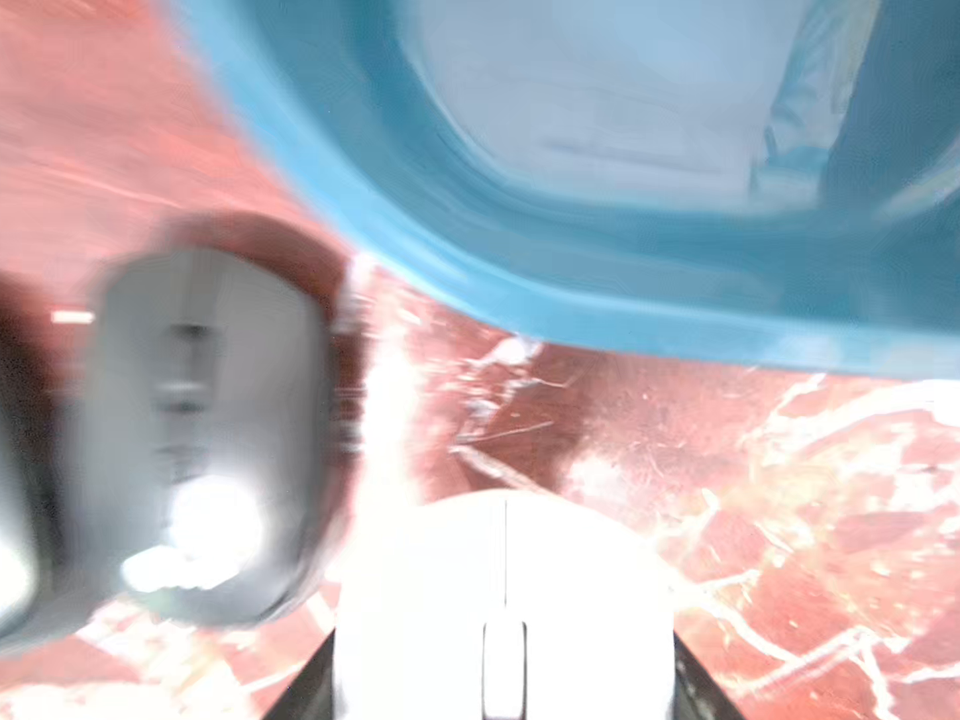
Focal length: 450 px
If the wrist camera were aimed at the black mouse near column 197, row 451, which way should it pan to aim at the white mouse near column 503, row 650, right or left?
right
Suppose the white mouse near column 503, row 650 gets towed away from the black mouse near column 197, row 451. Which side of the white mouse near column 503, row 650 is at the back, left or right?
left
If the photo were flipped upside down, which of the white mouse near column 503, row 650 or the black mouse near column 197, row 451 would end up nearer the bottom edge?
the black mouse
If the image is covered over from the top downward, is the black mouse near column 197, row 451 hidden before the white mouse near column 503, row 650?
yes
